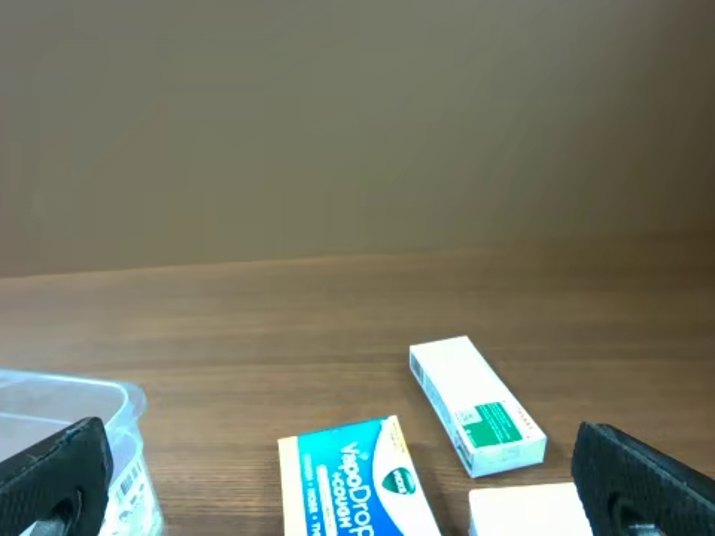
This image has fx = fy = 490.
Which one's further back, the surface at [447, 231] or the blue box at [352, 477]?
The surface at [447, 231]
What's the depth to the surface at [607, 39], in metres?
About 0.519 m
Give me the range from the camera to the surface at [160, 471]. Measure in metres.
About 0.333 m
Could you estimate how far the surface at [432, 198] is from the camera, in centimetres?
About 60.6 cm
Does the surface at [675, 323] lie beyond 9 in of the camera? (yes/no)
Yes
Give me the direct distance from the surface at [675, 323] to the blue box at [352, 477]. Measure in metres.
About 0.344 m
